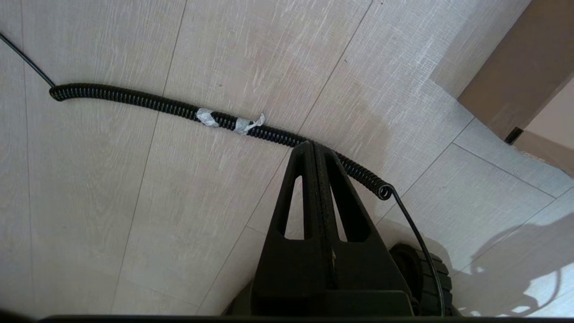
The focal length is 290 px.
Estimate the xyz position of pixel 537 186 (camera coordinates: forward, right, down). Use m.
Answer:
(0.446, 0.388, 0.034)

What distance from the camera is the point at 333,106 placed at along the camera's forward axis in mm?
415

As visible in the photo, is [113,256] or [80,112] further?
[113,256]

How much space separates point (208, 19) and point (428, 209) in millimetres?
446

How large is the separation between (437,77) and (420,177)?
0.159 metres

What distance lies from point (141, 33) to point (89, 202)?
14.33 inches

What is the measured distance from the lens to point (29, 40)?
413mm

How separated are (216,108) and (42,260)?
0.616 metres

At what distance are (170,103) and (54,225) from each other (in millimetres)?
438

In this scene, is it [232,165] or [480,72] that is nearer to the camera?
[480,72]

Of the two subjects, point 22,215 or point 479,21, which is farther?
point 22,215

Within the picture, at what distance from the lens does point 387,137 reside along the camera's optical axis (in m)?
0.431

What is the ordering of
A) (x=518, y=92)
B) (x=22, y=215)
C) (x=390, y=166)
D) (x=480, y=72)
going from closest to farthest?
(x=518, y=92)
(x=480, y=72)
(x=390, y=166)
(x=22, y=215)

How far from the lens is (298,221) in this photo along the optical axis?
20.02 inches

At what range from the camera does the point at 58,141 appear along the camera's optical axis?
500mm

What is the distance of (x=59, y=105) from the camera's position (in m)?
0.464

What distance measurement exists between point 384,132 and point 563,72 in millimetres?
206

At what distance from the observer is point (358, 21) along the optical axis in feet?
1.169

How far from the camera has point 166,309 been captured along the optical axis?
71.8 centimetres

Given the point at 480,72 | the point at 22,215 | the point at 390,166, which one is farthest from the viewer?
the point at 22,215

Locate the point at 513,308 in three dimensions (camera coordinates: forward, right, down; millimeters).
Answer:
(588, 465, 295)

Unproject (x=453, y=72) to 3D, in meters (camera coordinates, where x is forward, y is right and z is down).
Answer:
(0.374, 0.216, -0.119)

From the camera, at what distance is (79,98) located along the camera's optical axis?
17.25 inches
